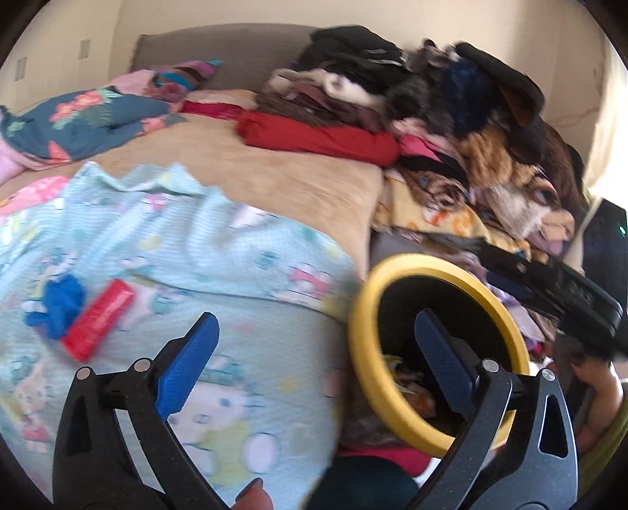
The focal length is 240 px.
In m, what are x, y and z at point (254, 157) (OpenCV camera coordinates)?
(-0.156, -0.244, 0.591)

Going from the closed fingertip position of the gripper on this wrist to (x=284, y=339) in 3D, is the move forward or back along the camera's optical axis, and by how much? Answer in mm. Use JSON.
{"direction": "forward", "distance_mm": 83}

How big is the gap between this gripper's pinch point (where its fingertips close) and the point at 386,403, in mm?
103

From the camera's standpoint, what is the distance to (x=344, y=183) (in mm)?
557

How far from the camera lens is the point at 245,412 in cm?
14.9

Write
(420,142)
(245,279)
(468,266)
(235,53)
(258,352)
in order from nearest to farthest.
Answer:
1. (258,352)
2. (245,279)
3. (468,266)
4. (420,142)
5. (235,53)

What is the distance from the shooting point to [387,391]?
156mm

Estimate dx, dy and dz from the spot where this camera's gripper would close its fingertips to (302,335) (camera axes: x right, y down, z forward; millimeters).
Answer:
(-11, 48, 92)

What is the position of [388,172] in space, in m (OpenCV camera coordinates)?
(0.275, -0.286, 0.831)

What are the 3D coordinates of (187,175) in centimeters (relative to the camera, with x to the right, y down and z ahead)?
(-21.7, -12.7, 36.1)

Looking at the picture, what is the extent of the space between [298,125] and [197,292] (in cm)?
61.5

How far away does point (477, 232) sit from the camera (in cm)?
71.0

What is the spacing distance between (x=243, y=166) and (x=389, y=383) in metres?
0.522

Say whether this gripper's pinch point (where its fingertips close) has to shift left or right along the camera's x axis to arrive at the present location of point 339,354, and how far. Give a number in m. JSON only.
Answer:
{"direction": "right", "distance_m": 0.026}

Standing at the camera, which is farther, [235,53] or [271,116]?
[235,53]

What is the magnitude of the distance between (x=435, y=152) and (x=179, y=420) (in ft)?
2.979

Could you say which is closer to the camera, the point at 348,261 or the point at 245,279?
the point at 245,279

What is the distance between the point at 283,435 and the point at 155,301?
17.4 centimetres

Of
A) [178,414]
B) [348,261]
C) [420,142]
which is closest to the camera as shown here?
[178,414]

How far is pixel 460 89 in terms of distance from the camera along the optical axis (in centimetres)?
56.0

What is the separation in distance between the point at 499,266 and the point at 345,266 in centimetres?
20.0

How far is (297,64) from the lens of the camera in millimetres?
784

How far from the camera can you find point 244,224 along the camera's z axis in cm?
30.7

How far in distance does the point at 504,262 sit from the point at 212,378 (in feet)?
0.797

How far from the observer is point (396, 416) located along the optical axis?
0.473 feet

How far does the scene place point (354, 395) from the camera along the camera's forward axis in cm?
22.3

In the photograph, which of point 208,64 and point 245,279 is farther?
point 208,64
